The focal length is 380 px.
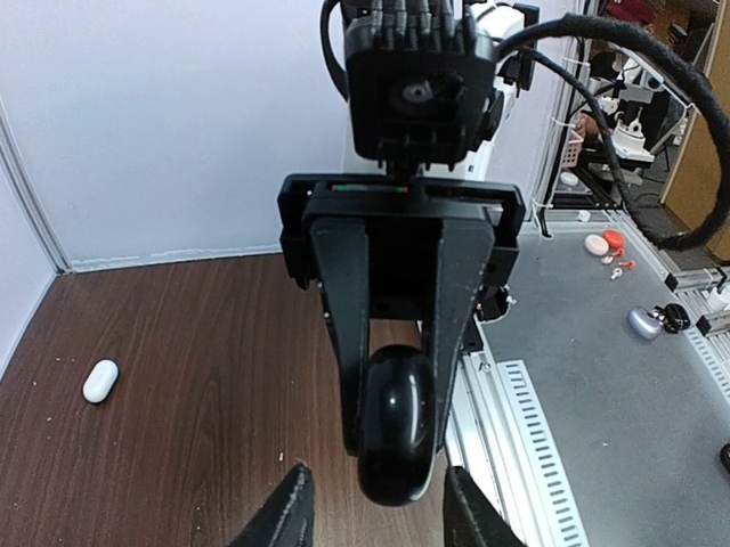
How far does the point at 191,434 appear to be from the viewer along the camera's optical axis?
0.401m

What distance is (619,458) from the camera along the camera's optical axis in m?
0.367

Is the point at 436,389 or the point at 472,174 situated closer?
the point at 436,389

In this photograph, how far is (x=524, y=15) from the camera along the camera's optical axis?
32.6 cm

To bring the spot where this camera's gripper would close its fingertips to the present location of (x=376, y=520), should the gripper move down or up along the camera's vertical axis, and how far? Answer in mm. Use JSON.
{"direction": "down", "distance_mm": 184}

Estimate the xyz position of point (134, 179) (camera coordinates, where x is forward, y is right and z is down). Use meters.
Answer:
(0.574, -0.428, -0.188)

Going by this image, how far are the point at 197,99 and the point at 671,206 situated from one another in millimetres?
3053

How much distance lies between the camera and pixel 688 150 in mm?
1984

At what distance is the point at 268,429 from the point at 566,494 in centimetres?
34.7

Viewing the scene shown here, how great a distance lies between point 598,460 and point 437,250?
1.323 feet

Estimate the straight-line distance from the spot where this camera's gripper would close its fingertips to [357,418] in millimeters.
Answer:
21

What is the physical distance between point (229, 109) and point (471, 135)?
1.802 feet

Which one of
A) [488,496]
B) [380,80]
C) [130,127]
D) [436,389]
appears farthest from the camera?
[130,127]

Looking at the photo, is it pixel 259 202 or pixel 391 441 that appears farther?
pixel 259 202

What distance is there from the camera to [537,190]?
26.93 inches

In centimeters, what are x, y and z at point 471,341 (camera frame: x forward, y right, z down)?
(50.2, 13.0, 7.5)

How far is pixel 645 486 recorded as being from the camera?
33.6 centimetres

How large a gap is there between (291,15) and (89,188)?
18.84 inches

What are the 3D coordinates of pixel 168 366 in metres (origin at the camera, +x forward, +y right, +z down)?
(0.471, -0.286, 0.112)

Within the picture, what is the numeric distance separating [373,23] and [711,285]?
32.98 inches

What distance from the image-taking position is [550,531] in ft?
1.036

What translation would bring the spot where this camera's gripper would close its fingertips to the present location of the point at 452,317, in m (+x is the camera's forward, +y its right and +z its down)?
(0.028, 0.024, -0.043)

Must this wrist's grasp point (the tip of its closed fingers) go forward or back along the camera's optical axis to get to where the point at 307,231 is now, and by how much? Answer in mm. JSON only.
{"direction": "forward", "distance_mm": 50}

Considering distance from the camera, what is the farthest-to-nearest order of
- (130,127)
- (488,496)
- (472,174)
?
(130,127) → (472,174) → (488,496)

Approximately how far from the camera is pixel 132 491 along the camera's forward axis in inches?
13.28

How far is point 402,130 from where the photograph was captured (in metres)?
0.100

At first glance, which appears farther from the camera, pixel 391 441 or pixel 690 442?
pixel 690 442
